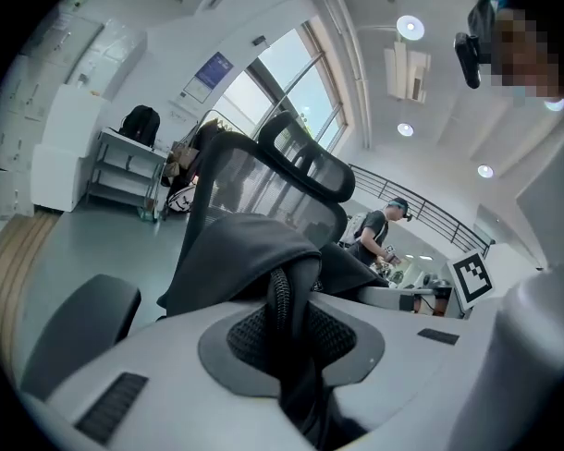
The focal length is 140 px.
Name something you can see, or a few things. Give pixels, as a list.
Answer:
- bag [283,289]

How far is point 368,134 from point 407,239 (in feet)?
13.444

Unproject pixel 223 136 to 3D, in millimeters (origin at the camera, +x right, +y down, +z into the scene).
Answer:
(-146, -220, 296)

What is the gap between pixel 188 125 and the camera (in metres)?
1.318

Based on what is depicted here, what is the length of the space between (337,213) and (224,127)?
1941mm

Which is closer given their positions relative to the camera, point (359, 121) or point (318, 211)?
point (318, 211)

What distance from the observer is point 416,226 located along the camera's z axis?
11.602ft

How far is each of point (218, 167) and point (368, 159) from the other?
6069mm

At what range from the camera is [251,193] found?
37.8 centimetres

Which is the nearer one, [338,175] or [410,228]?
[338,175]

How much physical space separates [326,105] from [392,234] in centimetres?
475.3

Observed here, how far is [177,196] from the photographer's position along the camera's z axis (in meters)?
1.516

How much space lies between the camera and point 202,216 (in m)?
0.313

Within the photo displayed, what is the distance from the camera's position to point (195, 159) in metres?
1.443

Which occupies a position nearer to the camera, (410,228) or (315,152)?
(315,152)

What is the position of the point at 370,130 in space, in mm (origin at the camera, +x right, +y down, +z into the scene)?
(3109, -3374, 3854)

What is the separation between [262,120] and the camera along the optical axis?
2230 mm

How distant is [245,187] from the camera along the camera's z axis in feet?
1.192
